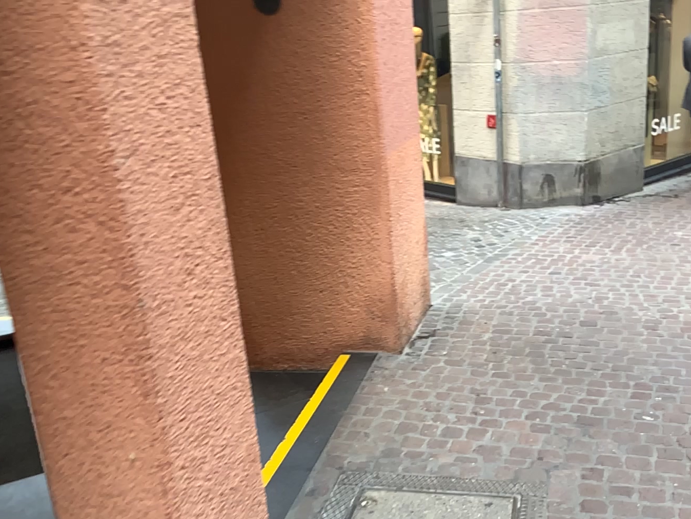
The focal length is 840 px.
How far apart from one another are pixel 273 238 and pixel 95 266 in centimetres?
259

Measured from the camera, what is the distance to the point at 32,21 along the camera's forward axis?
61.9 inches

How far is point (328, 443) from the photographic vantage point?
10.8 feet

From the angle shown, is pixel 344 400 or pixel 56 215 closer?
pixel 56 215

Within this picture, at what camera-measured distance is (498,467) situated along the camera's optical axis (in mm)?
3027

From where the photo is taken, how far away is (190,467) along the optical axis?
1840 mm

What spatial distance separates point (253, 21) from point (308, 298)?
4.50 feet

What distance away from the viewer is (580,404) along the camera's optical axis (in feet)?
11.5

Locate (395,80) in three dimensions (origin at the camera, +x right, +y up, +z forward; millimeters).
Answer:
(245, 868, 4107)

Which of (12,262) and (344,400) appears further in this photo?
(344,400)

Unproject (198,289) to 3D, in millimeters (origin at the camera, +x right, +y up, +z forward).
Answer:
(-329, -69, 1895)

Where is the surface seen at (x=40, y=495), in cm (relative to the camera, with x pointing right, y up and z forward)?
(-124, -96, 343)

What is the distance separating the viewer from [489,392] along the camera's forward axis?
370 centimetres

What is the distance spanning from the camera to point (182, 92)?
72.4 inches

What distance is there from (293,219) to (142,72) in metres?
2.55

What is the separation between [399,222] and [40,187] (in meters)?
2.70

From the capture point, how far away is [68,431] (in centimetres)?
184

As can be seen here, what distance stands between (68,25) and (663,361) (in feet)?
10.7

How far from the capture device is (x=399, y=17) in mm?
4106

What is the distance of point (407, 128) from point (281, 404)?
5.07 feet
